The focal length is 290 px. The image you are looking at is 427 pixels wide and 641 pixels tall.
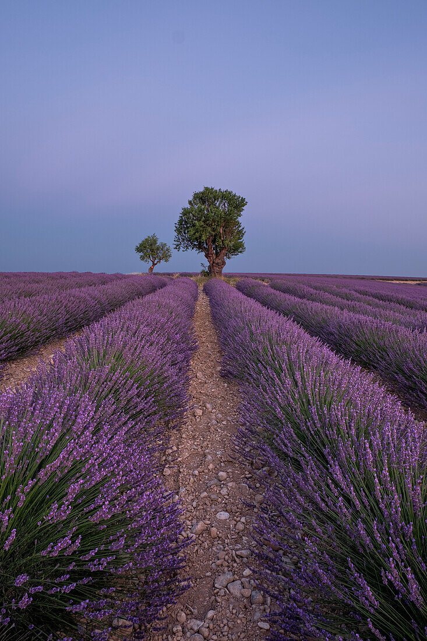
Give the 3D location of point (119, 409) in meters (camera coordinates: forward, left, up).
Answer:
(1.92, 0.62, -0.59)

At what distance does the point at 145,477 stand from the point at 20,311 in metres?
3.90

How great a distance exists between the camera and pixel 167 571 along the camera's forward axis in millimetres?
1311

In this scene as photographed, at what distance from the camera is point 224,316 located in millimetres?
5344

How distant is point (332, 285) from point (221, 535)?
13.3 metres

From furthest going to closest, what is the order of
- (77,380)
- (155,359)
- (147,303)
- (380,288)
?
(380,288) > (147,303) > (155,359) > (77,380)

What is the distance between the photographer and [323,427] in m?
1.78

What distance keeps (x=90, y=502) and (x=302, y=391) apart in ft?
4.75

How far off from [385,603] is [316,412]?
986 millimetres

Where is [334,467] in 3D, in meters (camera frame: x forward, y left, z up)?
(1.26, -0.53, -0.64)

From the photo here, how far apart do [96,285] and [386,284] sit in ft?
57.7

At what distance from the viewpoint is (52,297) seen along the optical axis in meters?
5.72

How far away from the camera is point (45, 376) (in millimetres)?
2088

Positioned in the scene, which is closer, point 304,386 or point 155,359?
point 304,386

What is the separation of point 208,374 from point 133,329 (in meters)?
1.37

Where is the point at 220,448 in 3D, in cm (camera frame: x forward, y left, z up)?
(239, -6, -106)

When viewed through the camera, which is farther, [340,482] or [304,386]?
[304,386]

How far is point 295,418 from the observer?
6.04 feet

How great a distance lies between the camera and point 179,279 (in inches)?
567

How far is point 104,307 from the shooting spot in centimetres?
684

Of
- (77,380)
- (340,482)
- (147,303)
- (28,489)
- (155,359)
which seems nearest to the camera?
(28,489)

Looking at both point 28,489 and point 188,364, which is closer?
point 28,489

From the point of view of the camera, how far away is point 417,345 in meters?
3.63
